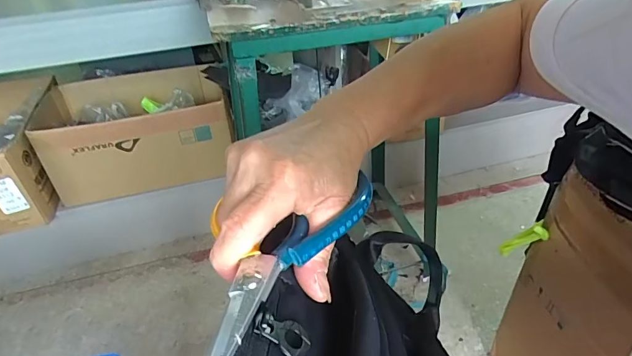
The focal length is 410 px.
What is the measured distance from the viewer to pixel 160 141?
3.823 feet

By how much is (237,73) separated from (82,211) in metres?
0.802

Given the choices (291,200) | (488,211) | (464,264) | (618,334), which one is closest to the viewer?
(291,200)

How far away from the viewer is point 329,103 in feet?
0.891

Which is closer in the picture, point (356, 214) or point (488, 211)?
point (356, 214)

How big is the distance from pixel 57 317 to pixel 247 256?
49.65 inches

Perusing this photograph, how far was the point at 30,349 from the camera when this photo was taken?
1.105 m

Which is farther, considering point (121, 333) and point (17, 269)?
point (17, 269)

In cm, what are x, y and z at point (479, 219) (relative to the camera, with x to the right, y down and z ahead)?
(56.5, 14.3, 140.3)

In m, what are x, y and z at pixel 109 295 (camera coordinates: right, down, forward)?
(-0.619, 0.351, 1.214)

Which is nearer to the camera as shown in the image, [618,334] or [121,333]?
[618,334]

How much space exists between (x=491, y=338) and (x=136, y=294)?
3.264 feet

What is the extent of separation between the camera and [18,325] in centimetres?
116.8

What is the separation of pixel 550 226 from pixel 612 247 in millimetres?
135

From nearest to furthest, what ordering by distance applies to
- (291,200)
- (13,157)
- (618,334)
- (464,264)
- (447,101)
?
(291,200) → (447,101) → (618,334) → (13,157) → (464,264)

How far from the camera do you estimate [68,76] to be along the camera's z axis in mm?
1456

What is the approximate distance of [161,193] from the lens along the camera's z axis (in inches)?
49.54

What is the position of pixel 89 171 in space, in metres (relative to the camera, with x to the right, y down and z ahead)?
(-0.651, -0.019, 1.164)

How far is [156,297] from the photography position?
118.3cm

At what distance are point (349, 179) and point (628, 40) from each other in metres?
0.180

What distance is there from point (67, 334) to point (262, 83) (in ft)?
2.973

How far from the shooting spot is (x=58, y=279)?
1.300 metres

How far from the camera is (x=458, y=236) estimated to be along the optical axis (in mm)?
1340
